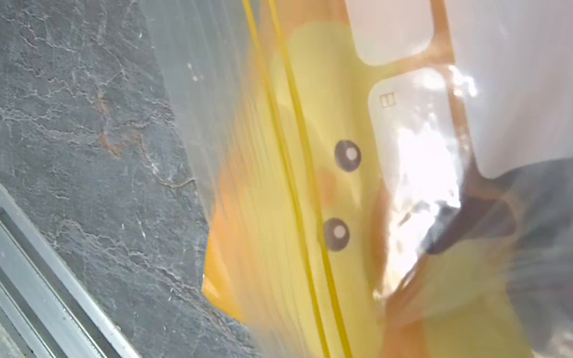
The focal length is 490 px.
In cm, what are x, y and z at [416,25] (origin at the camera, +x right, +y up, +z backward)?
(2.9, 3.2, -10.5)

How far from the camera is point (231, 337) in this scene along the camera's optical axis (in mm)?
196

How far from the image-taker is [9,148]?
0.258 meters

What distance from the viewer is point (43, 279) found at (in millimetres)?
262

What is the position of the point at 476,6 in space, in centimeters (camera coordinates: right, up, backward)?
(4.1, 3.5, -10.1)

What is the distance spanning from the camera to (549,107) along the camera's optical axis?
105mm

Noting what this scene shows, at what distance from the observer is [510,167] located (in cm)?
10.9

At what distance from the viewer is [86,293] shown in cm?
24.4

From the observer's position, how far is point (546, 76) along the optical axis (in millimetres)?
103

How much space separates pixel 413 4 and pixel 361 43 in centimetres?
1.4

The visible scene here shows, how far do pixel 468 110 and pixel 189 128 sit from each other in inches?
4.57

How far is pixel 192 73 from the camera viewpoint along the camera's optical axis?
0.615ft

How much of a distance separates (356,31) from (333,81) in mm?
12

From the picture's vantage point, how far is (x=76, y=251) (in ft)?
0.792

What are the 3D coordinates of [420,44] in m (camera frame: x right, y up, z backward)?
(0.030, 0.028, -0.105)
